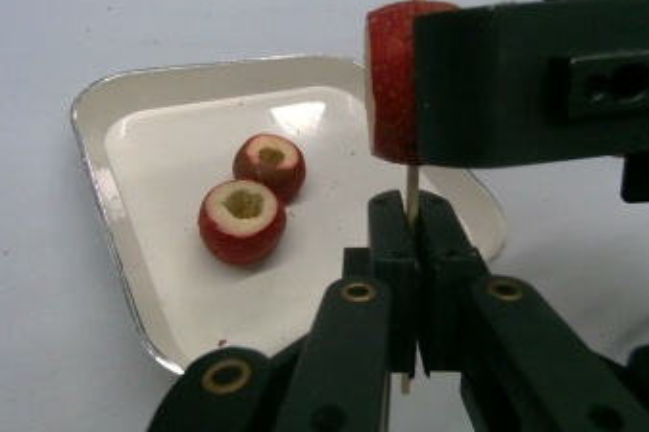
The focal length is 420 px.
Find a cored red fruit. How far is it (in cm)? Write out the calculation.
Position in the image: (242, 216)
Endpoints: (198, 222), (285, 222)
Apparent size = 285 - 198 = 87 px
Real size: about 3.0 cm
Distance from the camera = focal length * real size / apparent size = 420 * 3.0 / 87 = 14.5 cm
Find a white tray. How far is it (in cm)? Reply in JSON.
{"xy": [164, 120], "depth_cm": 19.5}
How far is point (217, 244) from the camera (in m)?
0.143
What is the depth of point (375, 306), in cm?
6.1
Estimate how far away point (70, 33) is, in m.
0.223
